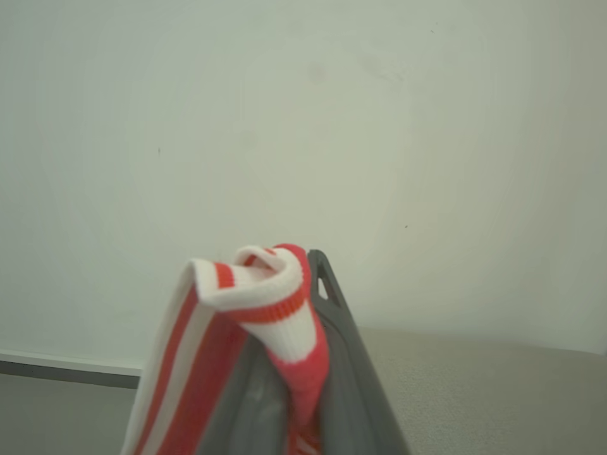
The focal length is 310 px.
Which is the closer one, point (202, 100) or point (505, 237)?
point (202, 100)

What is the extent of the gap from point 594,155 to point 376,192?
520 mm

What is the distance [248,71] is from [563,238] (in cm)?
84.7

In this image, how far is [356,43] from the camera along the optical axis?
589 mm

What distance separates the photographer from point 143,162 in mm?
630

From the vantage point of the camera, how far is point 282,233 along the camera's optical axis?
69.1 cm

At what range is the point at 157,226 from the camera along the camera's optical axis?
664 millimetres

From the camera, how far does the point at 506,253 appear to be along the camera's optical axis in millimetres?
740

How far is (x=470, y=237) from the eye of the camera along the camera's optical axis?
724mm

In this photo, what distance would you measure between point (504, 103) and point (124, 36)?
74.3cm

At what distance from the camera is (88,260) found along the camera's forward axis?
2.191ft

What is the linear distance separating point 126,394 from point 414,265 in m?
0.757

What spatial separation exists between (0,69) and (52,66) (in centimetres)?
9.5

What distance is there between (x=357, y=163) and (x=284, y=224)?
0.670ft

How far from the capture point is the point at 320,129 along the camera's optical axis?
0.637 m

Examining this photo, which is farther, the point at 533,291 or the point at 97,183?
the point at 533,291

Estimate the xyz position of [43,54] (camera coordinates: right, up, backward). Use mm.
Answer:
(-466, 310, -566)

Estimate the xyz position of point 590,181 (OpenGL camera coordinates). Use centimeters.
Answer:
(69.6, 11.3, -69.6)

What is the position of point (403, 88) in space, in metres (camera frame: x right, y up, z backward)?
(0.199, 0.276, -0.617)

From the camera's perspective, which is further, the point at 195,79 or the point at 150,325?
the point at 150,325

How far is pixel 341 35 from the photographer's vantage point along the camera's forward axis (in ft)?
1.917
